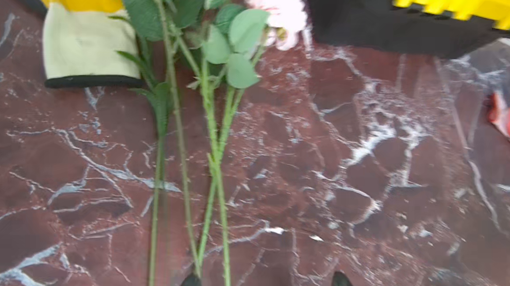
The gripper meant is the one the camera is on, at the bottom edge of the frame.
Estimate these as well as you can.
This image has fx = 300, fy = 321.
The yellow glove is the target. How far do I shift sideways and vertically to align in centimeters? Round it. left 16cm, up 3cm
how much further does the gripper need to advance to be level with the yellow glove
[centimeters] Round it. approximately 21cm
